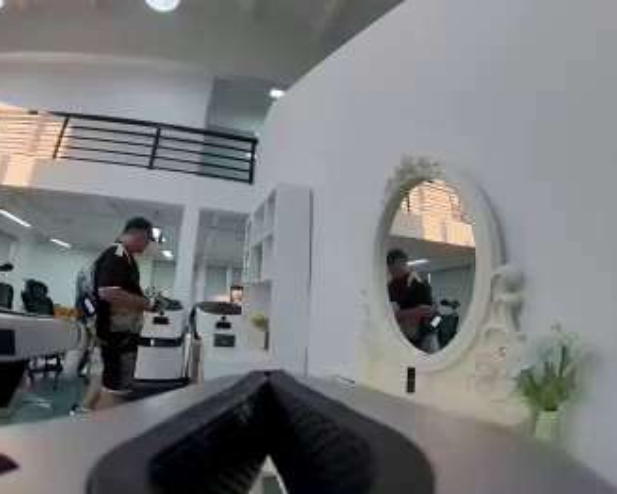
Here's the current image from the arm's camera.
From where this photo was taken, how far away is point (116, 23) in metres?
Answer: 3.52
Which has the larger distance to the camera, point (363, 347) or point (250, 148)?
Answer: point (250, 148)
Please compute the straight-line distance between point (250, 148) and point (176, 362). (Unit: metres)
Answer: 3.45
